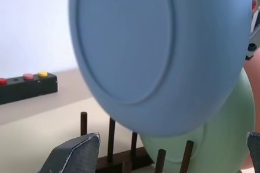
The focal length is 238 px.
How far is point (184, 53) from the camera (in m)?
0.158
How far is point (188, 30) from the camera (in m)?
0.152
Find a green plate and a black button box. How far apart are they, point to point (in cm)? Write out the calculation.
Green plate: pixel (214, 146), depth ≈ 25.2 cm
Black button box: pixel (11, 87), depth ≈ 49.7 cm
Gap in the image plane ≈ 37.7 cm
Depth gap = 49.7 - 25.2 = 24.5 cm
Distance = √(gap in the image plane² + depth gap²) = √(37.7² + 24.5²) = 45.0 cm
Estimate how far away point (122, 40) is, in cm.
18.4
